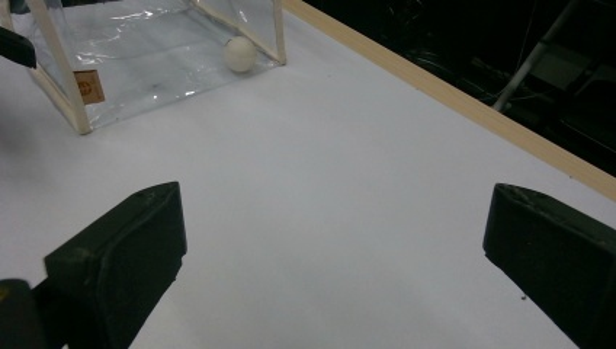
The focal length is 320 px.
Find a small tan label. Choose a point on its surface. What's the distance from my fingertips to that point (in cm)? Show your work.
Where the fingertips would meet: pixel (332, 192), depth ≈ 11.2 cm
Small tan label: pixel (89, 86), depth ≈ 27.1 cm
Ahead = object depth - fingertip depth = 27.1 - 11.2 = 15.9 cm
Right of the fingertips ≈ -19.8 cm
Down from the fingertips ≈ -8.2 cm
Distance = sqrt(ahead^2 + right^2 + down^2) = sqrt(15.9^2 + (-19.8)^2 + (-8.2)^2) = 26.7 cm
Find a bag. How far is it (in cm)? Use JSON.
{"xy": [147, 66], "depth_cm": 37.6}
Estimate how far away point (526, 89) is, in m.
1.505
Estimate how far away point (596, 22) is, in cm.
113.3
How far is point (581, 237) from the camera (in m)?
0.063
